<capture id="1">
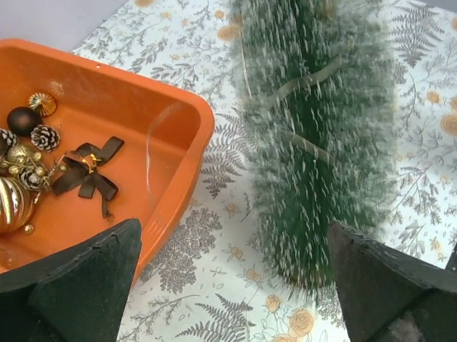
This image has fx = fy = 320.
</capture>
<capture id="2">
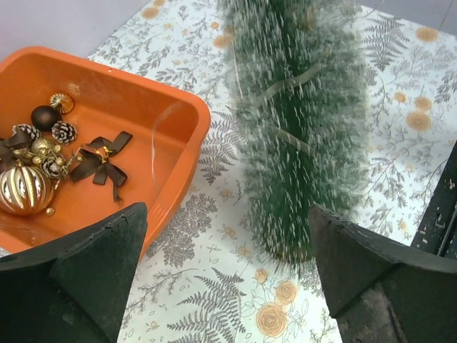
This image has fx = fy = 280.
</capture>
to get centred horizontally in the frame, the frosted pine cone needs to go right.
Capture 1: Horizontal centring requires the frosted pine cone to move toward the right.
